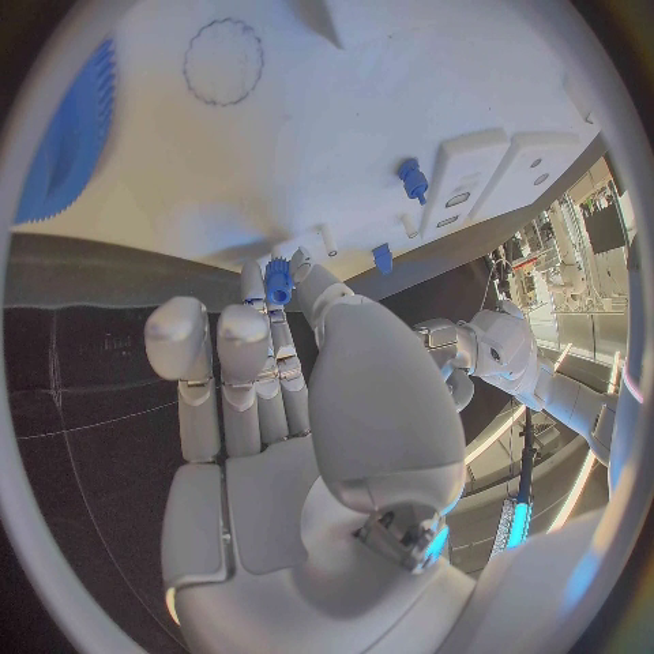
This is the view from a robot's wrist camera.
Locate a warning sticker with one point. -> Not in this picture.
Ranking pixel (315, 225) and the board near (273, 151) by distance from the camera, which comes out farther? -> Pixel (315, 225).
